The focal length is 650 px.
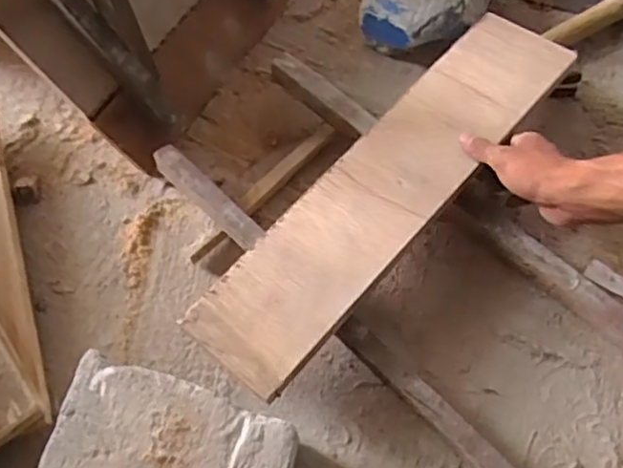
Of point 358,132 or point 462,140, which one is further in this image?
point 358,132

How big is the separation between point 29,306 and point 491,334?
0.457 meters

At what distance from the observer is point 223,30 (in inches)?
30.55

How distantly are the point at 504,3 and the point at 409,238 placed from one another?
0.390 m

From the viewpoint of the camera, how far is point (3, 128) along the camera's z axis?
77.1 cm

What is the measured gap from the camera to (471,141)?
0.628 meters

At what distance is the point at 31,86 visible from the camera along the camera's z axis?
2.614 ft

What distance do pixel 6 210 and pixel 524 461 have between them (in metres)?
0.577

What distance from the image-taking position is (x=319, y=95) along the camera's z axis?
2.342 feet

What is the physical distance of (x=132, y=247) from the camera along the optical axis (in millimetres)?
698

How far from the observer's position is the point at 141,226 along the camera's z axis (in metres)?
0.705

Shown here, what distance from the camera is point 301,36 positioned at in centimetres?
81.5

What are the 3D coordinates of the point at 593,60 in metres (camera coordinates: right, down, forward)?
(0.340, -0.208, 0.784)

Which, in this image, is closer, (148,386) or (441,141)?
(148,386)

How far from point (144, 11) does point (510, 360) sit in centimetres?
52.4

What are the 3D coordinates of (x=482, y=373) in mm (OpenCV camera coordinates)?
(165, 135, 618)

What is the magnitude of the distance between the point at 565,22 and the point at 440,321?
0.407m

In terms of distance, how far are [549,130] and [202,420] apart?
19.79 inches

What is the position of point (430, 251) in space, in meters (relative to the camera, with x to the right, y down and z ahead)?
(0.126, 0.019, 0.683)

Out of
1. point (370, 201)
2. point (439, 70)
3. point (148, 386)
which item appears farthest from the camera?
point (439, 70)

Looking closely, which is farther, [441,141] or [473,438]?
[441,141]

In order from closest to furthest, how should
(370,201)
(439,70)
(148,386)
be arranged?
1. (148,386)
2. (370,201)
3. (439,70)

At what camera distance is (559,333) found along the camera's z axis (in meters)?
0.629
